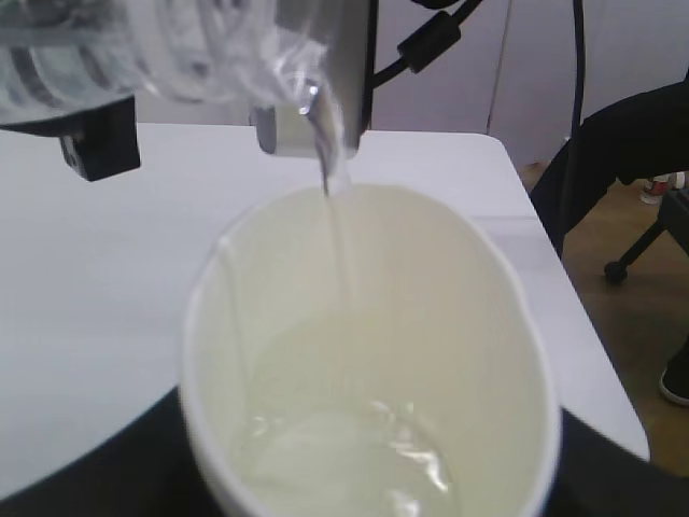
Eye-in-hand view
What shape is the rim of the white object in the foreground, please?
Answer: Round
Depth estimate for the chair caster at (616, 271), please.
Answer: 130.8 cm
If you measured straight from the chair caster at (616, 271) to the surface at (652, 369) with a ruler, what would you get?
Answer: 28.8 cm
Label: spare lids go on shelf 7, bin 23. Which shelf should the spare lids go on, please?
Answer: Shelf 7
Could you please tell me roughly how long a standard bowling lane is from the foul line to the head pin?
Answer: It is about 60 feet, or roughly 18.3 metres, long.
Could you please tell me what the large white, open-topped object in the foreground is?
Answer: It is a white cup.
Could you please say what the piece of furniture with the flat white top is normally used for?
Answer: Putting things on or working at
